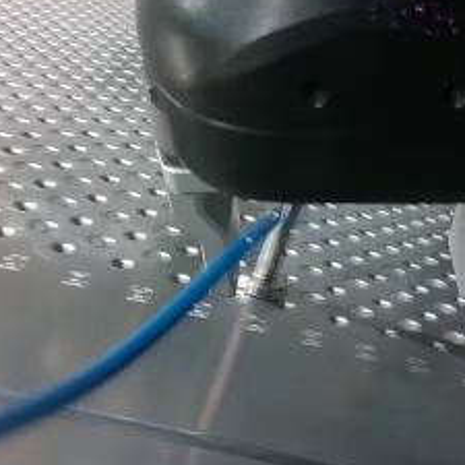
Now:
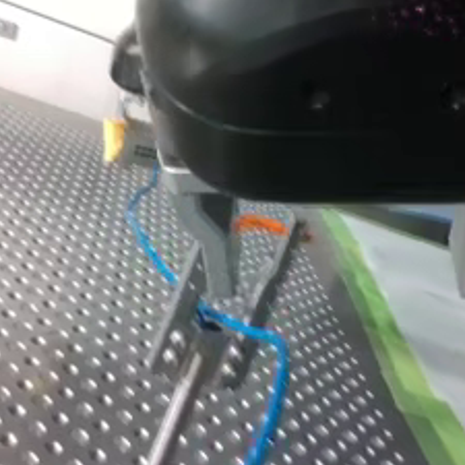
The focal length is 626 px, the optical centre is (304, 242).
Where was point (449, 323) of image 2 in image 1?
out of view
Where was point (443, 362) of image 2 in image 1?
out of view
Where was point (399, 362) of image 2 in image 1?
out of view
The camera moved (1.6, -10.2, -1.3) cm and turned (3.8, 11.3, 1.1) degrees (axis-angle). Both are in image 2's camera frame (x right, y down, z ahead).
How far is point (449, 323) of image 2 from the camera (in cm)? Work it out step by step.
In image 1: out of view, so can't triangulate
Estimated depth ≈ 66.6 cm
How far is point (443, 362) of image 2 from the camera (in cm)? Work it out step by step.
In image 1: out of view, so can't triangulate
Estimated depth ≈ 55.4 cm
